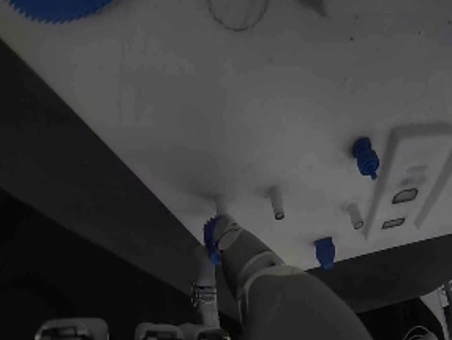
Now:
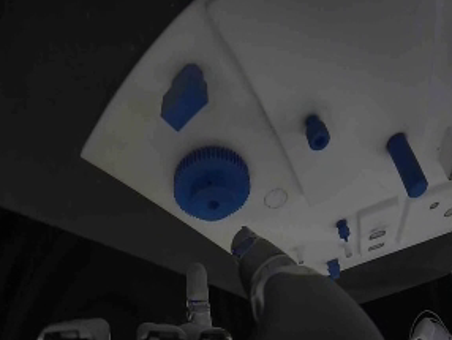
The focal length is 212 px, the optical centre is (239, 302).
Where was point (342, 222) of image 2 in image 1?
[365, 143]
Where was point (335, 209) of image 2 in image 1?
[362, 101]
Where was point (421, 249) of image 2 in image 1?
[429, 248]
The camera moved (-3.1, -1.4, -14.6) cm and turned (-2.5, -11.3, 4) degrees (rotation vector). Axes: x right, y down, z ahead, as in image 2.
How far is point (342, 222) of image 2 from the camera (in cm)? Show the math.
Same point in image 1: (365, 143)
Lens distortion: too large to triangulate
Depth ~ 23.1 cm
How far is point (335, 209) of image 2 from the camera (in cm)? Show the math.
Same point in image 1: (362, 101)
Lens distortion: too large to triangulate
Depth ~ 21.2 cm
